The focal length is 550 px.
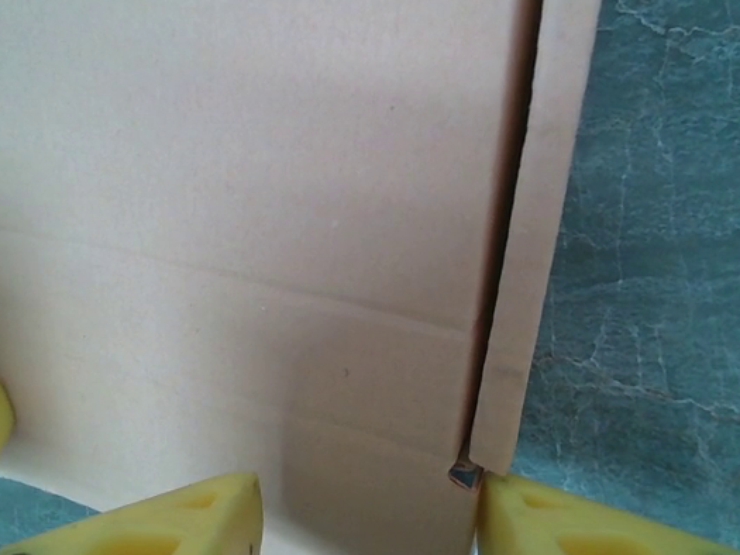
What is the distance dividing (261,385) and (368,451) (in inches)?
0.88

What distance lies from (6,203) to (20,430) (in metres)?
0.05

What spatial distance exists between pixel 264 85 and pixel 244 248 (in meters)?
0.03

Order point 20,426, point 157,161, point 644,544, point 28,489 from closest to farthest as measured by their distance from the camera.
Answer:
point 644,544, point 157,161, point 20,426, point 28,489

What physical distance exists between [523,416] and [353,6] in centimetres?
8.7

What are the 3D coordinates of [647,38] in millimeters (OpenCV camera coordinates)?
(54, -46, 108)

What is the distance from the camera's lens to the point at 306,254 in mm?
91

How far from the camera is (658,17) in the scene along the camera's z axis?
4.21 inches

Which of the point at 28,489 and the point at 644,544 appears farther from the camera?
the point at 28,489

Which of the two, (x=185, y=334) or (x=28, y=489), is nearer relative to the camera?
(x=185, y=334)

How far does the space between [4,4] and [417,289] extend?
0.314 feet

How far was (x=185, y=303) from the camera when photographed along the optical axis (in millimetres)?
101

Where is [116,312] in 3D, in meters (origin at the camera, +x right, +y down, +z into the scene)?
(-0.050, 0.007, 0.107)

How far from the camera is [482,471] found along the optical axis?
8.8cm

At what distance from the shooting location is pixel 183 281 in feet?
0.33

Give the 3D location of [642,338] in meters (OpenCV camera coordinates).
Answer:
(0.054, 0.012, 0.110)

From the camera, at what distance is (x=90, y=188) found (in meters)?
0.10

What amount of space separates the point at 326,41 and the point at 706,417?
98mm

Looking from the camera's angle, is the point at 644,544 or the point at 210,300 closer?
the point at 644,544

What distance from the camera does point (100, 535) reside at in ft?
0.22

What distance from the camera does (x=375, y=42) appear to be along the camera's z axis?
0.08m

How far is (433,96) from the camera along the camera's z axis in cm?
8.0

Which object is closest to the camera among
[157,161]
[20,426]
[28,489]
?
[157,161]
